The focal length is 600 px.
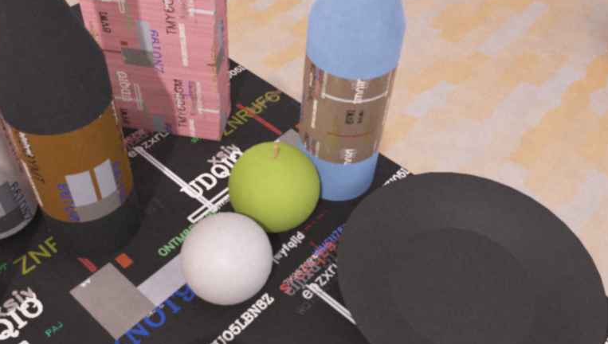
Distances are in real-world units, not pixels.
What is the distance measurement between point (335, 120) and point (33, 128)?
0.587 ft

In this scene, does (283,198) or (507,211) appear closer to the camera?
(283,198)

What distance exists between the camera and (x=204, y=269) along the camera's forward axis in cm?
34.7

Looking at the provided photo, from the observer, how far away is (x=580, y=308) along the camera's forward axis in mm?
379

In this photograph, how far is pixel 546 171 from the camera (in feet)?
4.577

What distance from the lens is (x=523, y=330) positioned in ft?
1.248

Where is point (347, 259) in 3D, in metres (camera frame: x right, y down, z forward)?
(0.028, 0.056, 0.389)

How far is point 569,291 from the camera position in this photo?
391mm

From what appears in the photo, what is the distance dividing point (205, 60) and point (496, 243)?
0.242m

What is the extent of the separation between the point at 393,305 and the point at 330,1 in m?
0.191

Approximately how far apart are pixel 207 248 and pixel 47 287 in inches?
4.64

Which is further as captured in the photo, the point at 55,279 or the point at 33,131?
the point at 55,279

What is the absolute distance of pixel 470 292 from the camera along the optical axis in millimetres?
396

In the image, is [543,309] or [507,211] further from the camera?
[507,211]

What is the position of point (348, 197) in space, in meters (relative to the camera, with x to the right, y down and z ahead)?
(0.033, 0.019, 0.446)

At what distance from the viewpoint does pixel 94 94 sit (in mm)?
316

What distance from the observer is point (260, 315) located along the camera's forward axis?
14.97 inches

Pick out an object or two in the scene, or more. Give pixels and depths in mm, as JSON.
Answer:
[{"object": "plate", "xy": [468, 274], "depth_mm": 406}, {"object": "ball", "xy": [225, 258], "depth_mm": 346}]
